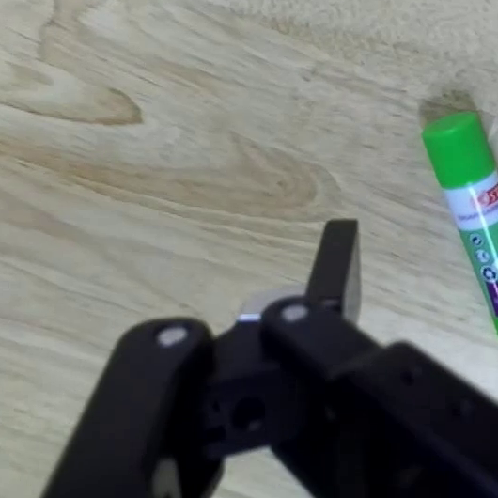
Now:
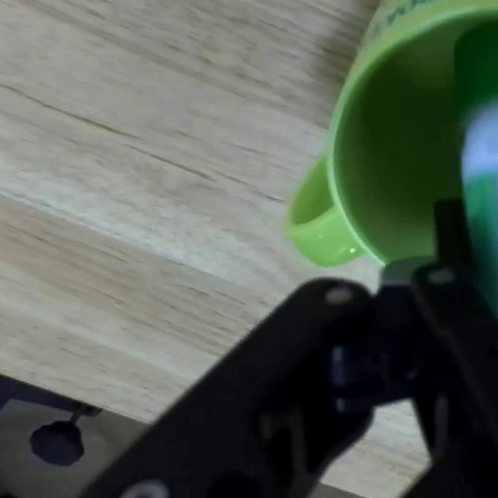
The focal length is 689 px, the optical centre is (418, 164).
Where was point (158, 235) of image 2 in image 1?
out of view
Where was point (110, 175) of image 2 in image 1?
hidden
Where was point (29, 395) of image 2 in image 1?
out of view
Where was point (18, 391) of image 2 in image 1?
out of view
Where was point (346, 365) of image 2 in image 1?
on the gripper
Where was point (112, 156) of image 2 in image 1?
out of view
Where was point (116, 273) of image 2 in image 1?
out of view
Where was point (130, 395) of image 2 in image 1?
out of view
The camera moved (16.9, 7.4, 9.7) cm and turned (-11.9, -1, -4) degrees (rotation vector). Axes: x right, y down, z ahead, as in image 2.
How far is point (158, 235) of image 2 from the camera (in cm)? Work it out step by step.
Match in image 1: out of view, so can't triangulate
Estimated depth ≈ 30.8 cm
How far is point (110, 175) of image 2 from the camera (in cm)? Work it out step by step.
Match in image 1: hidden, so can't triangulate
Estimated depth ≈ 29.3 cm
